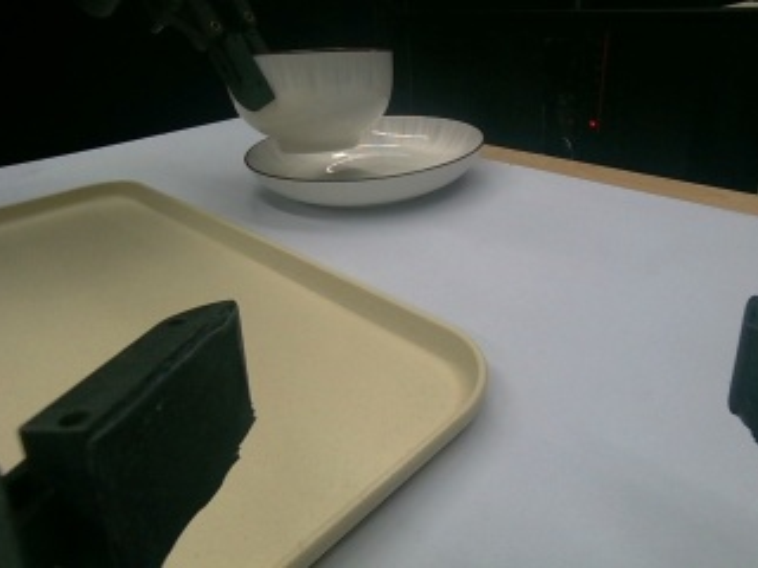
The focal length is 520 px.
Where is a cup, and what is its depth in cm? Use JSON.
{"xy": [332, 84], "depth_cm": 34.3}
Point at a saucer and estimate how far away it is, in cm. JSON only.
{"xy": [413, 155], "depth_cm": 43.3}
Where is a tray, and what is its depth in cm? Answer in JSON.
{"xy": [72, 266], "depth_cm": 29.5}
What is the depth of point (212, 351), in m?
0.072
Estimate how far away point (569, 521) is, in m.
0.145
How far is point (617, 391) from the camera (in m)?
0.191
